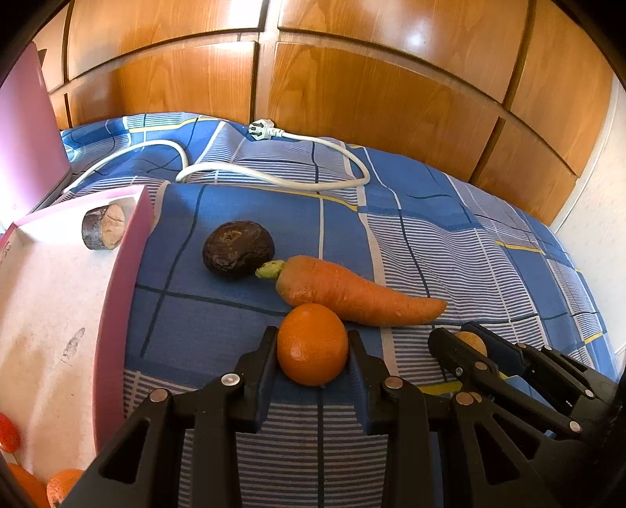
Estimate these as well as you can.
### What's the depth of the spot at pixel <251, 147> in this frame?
24.6 cm

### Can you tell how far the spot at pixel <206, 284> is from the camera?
13.2 cm

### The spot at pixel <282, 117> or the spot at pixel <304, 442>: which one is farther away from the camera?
The spot at pixel <282, 117>

